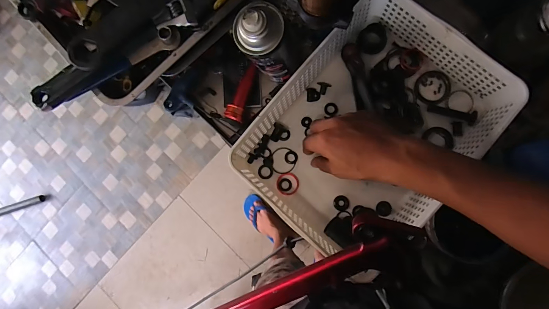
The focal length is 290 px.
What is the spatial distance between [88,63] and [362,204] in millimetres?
435

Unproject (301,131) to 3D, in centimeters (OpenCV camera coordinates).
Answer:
(4.3, -3.6, 46.5)

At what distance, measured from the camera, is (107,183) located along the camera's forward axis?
1.458 meters

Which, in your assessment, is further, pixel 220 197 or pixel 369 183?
pixel 220 197

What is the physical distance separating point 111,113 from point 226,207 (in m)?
0.729

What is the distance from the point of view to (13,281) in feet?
4.917

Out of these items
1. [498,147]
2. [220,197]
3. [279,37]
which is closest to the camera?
[279,37]

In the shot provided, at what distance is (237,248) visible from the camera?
1.366 m

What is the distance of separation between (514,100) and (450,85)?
8.8 cm

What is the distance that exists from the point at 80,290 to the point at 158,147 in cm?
81.0

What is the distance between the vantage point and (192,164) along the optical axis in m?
1.450

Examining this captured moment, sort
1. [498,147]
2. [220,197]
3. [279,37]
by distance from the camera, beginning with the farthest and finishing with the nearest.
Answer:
[220,197], [498,147], [279,37]

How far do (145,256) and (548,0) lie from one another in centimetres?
156.9

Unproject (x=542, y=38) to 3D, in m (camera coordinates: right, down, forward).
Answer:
(0.293, -0.127, 0.322)

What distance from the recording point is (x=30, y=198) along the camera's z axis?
1490mm

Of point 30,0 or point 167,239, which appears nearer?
point 30,0

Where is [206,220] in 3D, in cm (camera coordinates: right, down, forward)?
(-32.5, 31.6, 140.9)

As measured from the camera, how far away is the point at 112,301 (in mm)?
1430

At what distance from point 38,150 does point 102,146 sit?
0.338 metres

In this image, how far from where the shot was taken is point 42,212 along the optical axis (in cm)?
148.3

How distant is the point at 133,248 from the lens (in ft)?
4.686

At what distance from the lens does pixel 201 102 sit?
0.519 meters

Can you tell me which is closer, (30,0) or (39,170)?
(30,0)
